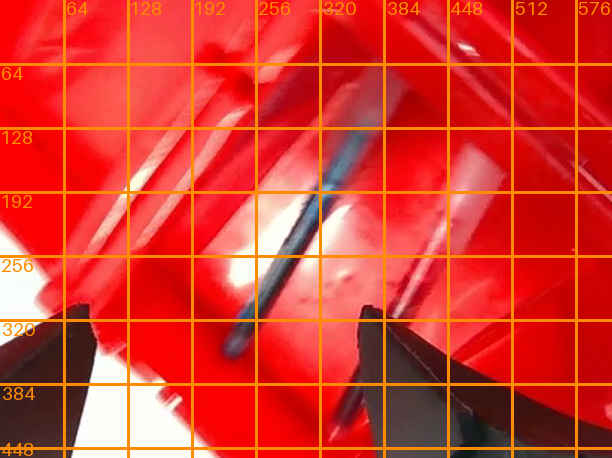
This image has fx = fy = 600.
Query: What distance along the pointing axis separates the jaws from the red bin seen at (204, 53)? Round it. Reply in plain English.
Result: Still 5cm.
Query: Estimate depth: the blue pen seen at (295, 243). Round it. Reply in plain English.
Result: It's roughly 23cm from the lens.
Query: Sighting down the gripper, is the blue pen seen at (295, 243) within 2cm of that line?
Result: no
